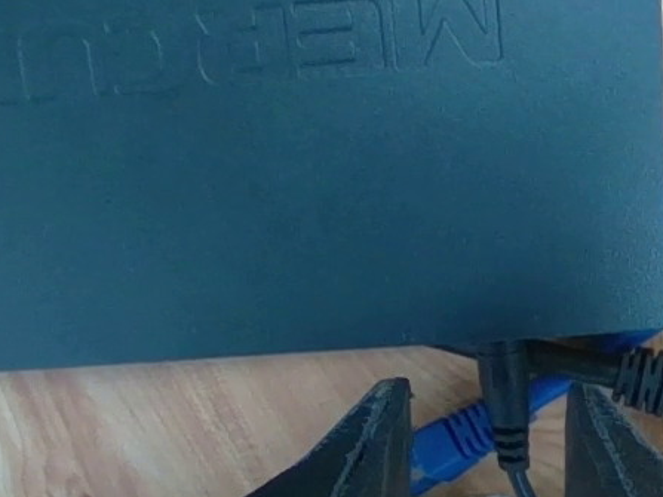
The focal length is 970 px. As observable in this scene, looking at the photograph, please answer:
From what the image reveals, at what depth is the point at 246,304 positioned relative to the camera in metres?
0.161

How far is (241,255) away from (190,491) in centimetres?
7.0

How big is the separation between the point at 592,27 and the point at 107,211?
0.082 m

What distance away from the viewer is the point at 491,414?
0.543 feet

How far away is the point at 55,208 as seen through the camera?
0.165 metres

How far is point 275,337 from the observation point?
0.161 metres

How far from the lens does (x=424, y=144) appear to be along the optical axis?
14.9cm

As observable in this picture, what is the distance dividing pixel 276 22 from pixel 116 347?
0.060m

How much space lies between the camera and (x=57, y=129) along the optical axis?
0.162 meters

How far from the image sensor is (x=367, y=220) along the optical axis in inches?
6.03

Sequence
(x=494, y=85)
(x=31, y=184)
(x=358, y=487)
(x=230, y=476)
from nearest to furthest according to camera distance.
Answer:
(x=358, y=487), (x=494, y=85), (x=31, y=184), (x=230, y=476)

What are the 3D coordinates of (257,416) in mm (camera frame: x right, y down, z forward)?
(-14, 34, 199)

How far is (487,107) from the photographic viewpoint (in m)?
0.145

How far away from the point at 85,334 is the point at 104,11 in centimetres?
5.2

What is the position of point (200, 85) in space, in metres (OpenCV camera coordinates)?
(-0.019, -0.025, 0.155)

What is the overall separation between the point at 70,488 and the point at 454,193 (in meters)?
0.114

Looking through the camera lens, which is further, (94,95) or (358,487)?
(94,95)

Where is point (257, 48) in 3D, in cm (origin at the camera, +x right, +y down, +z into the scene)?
(-1.1, -3.0, 15.2)

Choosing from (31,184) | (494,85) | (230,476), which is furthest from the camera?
(230,476)

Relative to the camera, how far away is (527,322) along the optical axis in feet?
0.494

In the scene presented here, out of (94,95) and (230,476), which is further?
(230,476)

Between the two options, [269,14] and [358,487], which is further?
[269,14]

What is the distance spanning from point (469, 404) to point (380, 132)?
6.4cm
